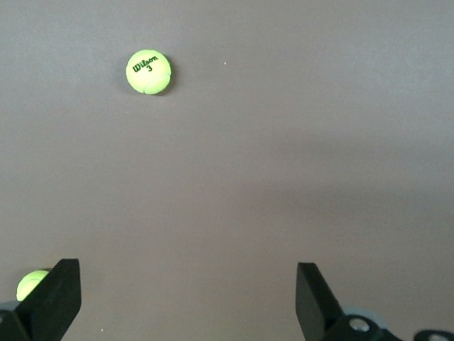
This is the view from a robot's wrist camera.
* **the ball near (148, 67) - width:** 6.6 cm.
